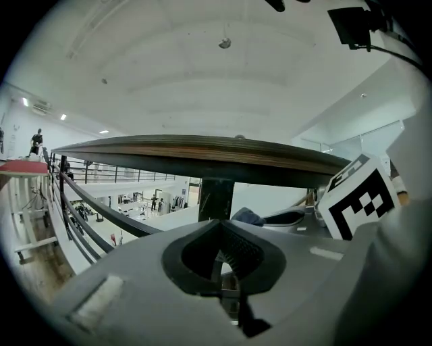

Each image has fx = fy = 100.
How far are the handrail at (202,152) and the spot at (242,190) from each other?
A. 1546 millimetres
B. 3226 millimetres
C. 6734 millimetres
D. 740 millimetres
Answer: A
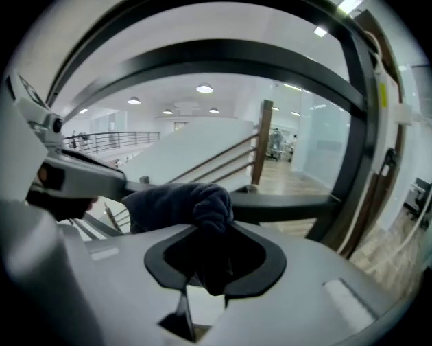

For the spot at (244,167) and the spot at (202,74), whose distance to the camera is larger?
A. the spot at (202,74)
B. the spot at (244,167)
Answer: A
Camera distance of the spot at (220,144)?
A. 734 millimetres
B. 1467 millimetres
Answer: B
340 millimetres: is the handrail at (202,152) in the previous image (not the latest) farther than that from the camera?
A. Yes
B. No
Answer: B
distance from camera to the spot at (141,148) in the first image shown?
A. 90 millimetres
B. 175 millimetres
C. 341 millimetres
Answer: B
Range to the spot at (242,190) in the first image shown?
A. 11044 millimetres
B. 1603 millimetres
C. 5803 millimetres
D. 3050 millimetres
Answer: B
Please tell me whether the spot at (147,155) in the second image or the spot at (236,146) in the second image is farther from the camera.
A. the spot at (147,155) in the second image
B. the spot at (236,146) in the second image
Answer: A
